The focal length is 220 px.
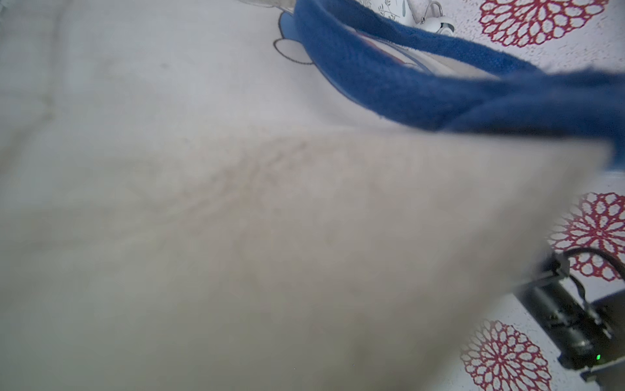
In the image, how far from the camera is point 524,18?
1.369 feet

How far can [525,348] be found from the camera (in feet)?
1.77

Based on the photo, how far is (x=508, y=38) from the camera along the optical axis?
0.45 metres

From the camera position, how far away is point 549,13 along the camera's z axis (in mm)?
399

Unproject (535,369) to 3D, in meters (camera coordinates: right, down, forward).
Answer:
(0.563, 0.389, 0.515)

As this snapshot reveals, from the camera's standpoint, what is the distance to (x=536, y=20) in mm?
412

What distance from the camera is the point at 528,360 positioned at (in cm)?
52.8

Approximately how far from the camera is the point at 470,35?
476 mm

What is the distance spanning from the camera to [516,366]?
537 mm

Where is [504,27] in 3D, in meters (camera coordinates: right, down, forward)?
(0.418, -0.315, 0.442)

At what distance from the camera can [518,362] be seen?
536mm

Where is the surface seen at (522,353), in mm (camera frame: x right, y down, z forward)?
(555, 368, 539)
